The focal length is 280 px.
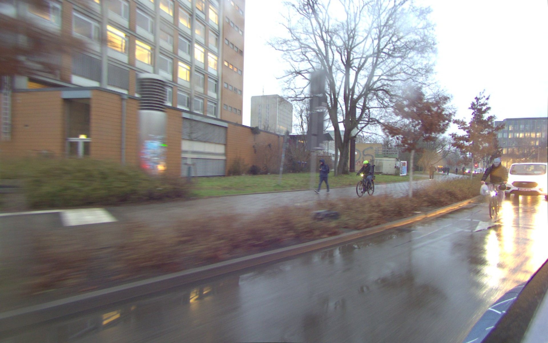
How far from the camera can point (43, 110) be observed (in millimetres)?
16195

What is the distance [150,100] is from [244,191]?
5223mm

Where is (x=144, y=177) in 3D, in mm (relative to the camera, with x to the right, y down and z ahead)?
(-4205, 299, 9504)

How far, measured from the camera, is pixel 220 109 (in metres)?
47.3

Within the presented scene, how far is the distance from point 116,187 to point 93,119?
28.1 feet

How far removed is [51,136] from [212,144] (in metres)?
11.2

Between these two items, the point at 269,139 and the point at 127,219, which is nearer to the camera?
the point at 127,219

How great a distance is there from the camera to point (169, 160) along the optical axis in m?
19.8

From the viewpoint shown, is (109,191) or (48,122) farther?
(48,122)

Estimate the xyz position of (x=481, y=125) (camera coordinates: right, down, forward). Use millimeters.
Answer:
(13675, -2665, 18397)

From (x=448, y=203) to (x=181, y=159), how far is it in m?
16.7

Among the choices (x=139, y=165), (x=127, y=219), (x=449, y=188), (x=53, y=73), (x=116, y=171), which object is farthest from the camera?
(x=449, y=188)

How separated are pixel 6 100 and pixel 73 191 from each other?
1442 cm

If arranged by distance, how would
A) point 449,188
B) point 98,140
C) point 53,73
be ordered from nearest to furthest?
1. point 53,73
2. point 449,188
3. point 98,140

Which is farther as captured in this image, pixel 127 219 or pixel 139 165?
pixel 139 165

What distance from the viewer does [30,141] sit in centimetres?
1655

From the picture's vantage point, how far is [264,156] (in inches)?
1210

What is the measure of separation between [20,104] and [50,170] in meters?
12.3

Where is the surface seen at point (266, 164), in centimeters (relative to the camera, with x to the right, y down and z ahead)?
(-41, -38, 3021)

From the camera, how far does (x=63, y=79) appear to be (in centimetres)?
410

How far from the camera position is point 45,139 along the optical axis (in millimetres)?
16154

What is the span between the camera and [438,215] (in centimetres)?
957

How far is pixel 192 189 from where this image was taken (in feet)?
39.4
